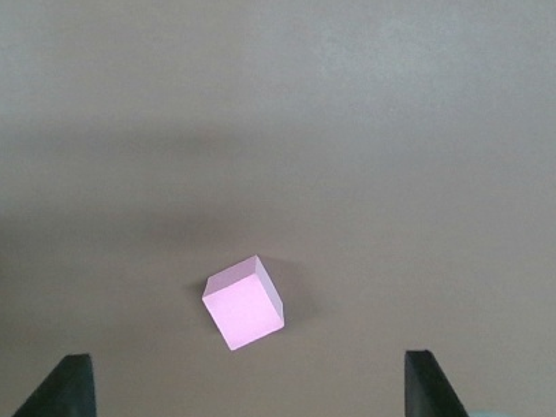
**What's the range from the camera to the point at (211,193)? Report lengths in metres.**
The camera is 0.564 metres from the point at (211,193).

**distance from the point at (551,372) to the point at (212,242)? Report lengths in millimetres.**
Around 405 millimetres.

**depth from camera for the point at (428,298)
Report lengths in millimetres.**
I'd estimate 584 millimetres.

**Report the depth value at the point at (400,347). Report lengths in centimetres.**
Roughly 59.7 centimetres.

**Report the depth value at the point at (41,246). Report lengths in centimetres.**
Maybe 58.1 centimetres.

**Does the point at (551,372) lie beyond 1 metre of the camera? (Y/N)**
N

